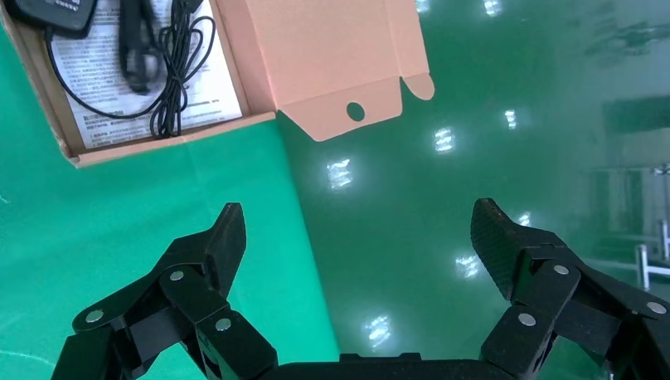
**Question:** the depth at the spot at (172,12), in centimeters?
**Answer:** About 34.8cm.

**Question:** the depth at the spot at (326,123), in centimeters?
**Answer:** About 40.5cm.

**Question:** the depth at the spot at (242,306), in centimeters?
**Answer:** About 40.8cm.

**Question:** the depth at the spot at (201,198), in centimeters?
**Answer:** About 37.9cm.

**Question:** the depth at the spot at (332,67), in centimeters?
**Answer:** About 40.9cm.

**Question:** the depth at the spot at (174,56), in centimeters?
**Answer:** About 35.0cm.

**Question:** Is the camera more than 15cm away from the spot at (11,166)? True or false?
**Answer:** True.

